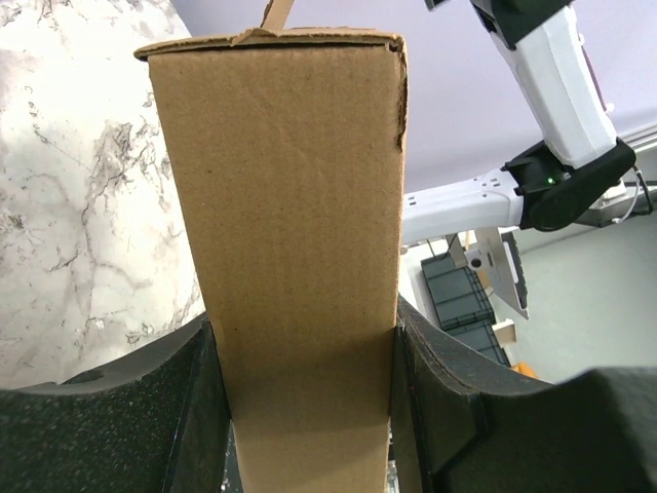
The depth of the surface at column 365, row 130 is 83 millimeters.
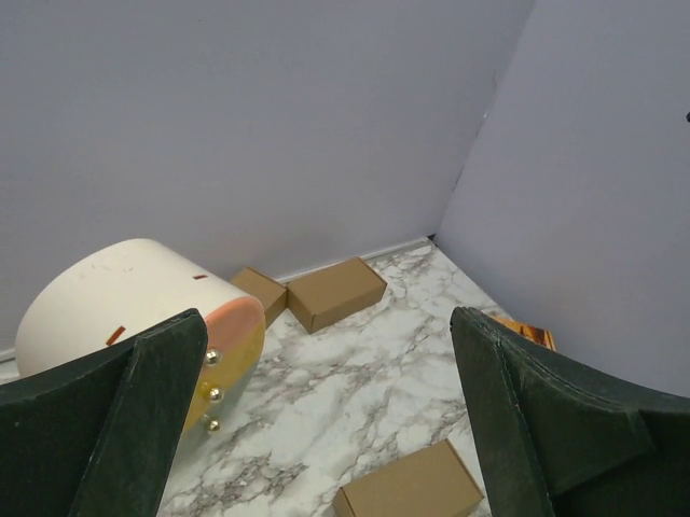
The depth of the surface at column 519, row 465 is 94 millimeters.
